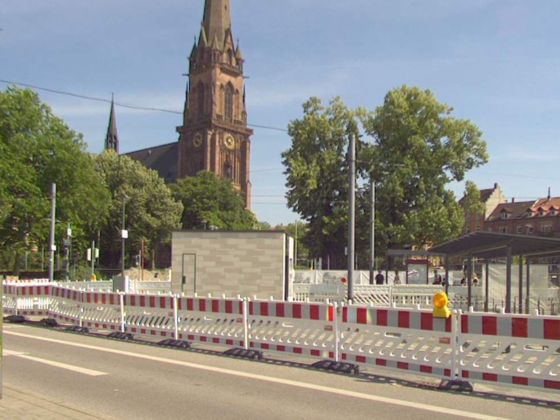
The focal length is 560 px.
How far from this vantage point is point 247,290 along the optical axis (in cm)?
1786

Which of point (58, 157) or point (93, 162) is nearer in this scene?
point (58, 157)

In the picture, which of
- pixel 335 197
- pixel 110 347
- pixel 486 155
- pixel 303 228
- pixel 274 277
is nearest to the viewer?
pixel 110 347

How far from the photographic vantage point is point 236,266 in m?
18.0

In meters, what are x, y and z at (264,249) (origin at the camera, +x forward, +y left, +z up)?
(17.96, 0.49, -1.22)

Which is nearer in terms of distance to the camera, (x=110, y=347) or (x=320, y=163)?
(x=110, y=347)

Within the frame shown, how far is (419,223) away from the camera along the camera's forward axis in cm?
5537

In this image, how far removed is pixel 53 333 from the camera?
1497 cm

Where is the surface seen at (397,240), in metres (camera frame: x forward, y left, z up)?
(53.95, -11.35, -2.86)

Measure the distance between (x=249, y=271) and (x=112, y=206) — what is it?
5150 centimetres

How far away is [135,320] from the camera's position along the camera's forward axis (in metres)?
20.9

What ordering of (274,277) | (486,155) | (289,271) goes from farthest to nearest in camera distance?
(486,155), (289,271), (274,277)

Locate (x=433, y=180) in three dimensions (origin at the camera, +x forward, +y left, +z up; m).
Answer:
(54.70, -14.89, 2.78)

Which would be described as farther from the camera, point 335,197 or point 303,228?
point 335,197

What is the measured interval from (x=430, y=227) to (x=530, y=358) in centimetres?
4556

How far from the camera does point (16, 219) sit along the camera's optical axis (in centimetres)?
5624

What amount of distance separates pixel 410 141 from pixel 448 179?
528 cm

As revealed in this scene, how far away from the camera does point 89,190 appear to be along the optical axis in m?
62.9

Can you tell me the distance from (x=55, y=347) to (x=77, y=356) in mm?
1920

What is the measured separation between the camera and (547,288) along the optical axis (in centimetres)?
2150

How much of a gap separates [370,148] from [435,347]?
53782 millimetres

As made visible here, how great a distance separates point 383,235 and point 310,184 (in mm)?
8512

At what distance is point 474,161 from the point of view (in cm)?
5698
